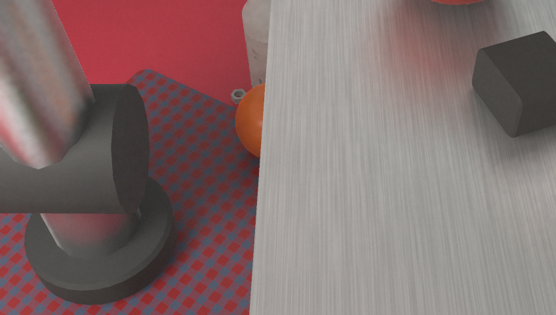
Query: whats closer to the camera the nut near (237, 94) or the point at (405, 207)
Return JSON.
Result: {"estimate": "point at (405, 207)"}
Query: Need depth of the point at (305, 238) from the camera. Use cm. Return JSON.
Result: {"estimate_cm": 31}
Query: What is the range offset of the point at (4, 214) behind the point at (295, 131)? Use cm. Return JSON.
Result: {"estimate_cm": 40}
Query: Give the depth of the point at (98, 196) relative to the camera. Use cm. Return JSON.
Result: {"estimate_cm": 57}
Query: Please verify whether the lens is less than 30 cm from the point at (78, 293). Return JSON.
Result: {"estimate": false}
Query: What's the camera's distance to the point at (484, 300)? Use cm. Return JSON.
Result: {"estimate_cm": 29}
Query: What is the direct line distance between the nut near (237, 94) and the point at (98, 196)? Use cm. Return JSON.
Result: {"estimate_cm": 31}
